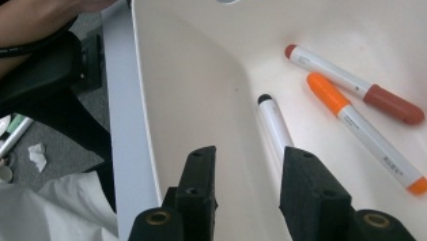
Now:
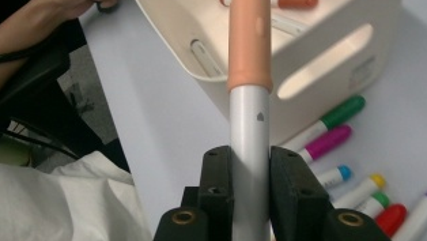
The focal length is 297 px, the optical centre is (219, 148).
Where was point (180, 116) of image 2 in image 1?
hidden
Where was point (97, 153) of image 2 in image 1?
[94, 175]
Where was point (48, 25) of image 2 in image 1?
[58, 18]
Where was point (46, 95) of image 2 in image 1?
[49, 96]
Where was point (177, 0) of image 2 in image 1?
[226, 46]
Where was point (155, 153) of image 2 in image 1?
out of view
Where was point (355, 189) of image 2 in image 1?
out of view
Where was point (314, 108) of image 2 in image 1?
out of view
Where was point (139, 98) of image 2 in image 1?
[150, 155]
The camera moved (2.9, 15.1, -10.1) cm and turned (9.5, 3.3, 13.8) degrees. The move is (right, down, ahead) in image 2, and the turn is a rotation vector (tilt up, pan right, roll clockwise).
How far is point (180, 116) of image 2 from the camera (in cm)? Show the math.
Match in image 1: hidden, so can't triangulate
Estimated depth ≈ 37.9 cm
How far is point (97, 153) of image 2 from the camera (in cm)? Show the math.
Match in image 1: (94, 175)
Lens distortion: small
Without the rotation = (94, 175) rotated by (-9.5, -3.3, -13.8) degrees = (85, 260)
Shift in y = 260 - 153 = 107 px
Pixels from centre = 260 - 148 = 112 px
Depth = (focal length × move down - pixels from centre × move ahead) / shift = (297 × 15.1 - 112 × (-10.1)) / 107 = (4484.7 - (-1131.2)) / 107 = 5615.9 / 107 = 52.5 cm
